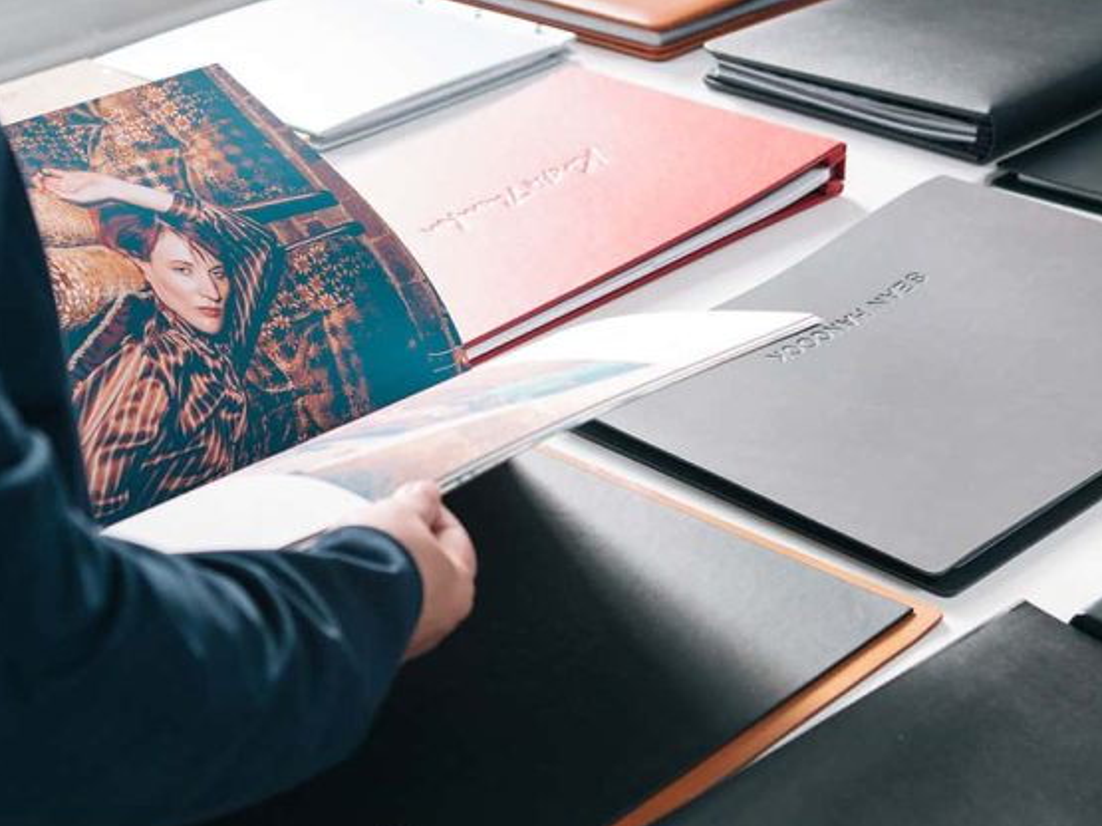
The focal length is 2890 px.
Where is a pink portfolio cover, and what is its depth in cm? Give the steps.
Position in the image: (578, 195)
Edges: (388, 223), (838, 153)
Size in the image = sqrt((838 - 388)**2 + (223 - 153)**2) = 455 px
Physical size ~ 33.3 cm
Depth = focal length * physical size / size in the image = 2890 * 33.3 / 455 = 211.5 cm
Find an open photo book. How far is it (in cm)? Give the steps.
Position in the image: (288, 324)
Edges: (44, 245), (807, 324)
Size in the image = sqrt((807 - 44)**2 + (324 - 245)**2) = 767 px
Physical size ~ 45.6 cm
Depth = focal length * physical size / size in the image = 2890 * 45.6 / 767 = 171.8 cm
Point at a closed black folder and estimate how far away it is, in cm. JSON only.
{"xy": [533, 735], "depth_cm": 154.9}
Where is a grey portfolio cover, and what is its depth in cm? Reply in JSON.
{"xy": [973, 376], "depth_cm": 181.8}
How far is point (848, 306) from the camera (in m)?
1.916
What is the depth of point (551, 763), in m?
1.530
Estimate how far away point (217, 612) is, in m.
1.339
